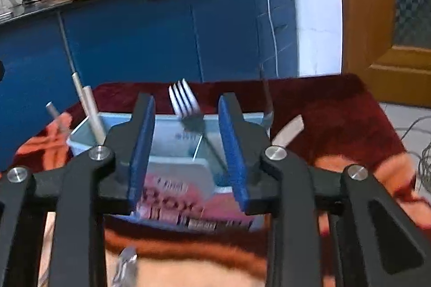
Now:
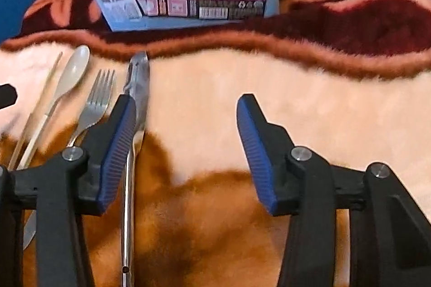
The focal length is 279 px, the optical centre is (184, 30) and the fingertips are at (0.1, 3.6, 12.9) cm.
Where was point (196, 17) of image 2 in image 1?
[185, 225]
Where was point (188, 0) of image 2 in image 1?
[180, 215]
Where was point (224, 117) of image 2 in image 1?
out of view
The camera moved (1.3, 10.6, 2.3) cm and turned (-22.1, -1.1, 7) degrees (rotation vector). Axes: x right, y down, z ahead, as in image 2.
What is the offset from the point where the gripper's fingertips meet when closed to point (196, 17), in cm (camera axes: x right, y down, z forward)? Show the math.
Same point in image 1: (185, 225)
Lens distortion: too large to triangulate
Depth by eye ≈ 26.4 cm
Right of the camera = (x - centre x) · depth / focal length = (196 - 184) · 26.4 / 279 = 1.1 cm
Down from the camera = (y - centre y) · depth / focal length = (17 - 30) · 26.4 / 279 = -1.2 cm
From the fingertips = (right, down, depth) - fingertips = (1.1, -1.2, 26.4) - (0.1, 3.6, 12.9) = (1.0, -4.8, 13.5) cm
Is that point where the fingertips would close? no
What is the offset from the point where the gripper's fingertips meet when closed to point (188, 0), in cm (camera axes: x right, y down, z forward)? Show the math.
Same point in image 1: (180, 215)
Lens distortion: too large to triangulate
Depth by eye ≈ 25.4 cm
Right of the camera = (x - centre x) · depth / focal length = (188 - 184) · 25.4 / 279 = 0.4 cm
Down from the camera = (y - centre y) · depth / focal length = (0 - 30) · 25.4 / 279 = -2.7 cm
From the fingertips = (right, down, depth) - fingertips = (0.4, -2.7, 25.4) - (0.1, 3.6, 12.9) = (0.3, -6.3, 12.5) cm
Is that point where the fingertips would close? no
